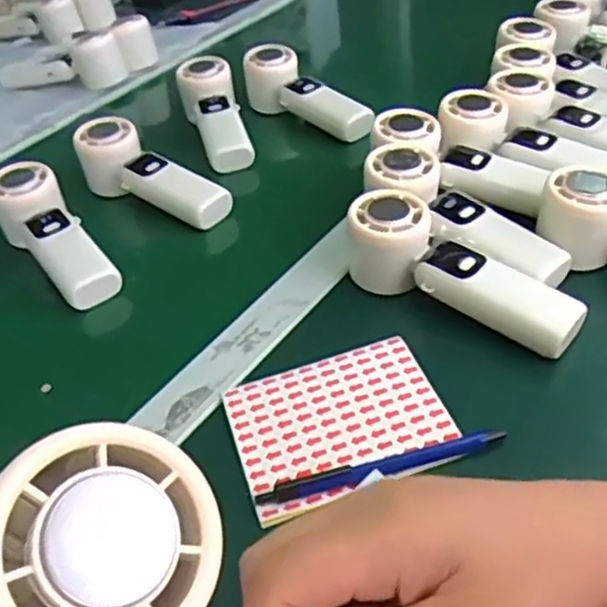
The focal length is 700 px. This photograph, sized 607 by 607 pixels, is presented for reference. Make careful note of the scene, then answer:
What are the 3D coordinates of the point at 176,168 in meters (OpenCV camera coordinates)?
(-0.111, -0.118, 0.616)

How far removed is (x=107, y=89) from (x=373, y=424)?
0.621 m

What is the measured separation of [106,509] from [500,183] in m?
0.442

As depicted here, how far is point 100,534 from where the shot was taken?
16.3 cm

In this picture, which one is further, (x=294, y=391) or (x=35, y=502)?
(x=294, y=391)

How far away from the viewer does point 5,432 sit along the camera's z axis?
783 millimetres

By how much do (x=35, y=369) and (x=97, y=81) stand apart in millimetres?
349

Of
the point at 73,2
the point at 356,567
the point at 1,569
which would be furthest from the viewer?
the point at 73,2

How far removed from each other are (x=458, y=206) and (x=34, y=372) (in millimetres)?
542

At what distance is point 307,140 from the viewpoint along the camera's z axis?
29.35 inches

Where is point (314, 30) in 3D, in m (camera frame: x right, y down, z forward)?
(0.018, -0.460, 1.175)

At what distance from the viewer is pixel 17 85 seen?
85.6 cm

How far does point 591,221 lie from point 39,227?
16.35 inches

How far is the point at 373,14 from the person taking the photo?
129.4 cm

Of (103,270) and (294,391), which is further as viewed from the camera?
(103,270)

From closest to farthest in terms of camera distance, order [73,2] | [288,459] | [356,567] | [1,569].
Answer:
[1,569] → [356,567] → [288,459] → [73,2]

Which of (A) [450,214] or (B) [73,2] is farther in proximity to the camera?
(B) [73,2]

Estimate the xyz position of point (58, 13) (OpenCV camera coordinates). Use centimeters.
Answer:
(-34.8, -41.3, 100.2)

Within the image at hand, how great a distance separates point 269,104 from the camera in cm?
73.5

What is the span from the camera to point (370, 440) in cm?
40.0

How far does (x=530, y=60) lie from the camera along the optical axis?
0.628 m

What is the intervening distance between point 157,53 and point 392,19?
0.599m

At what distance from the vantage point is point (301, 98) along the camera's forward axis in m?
0.700
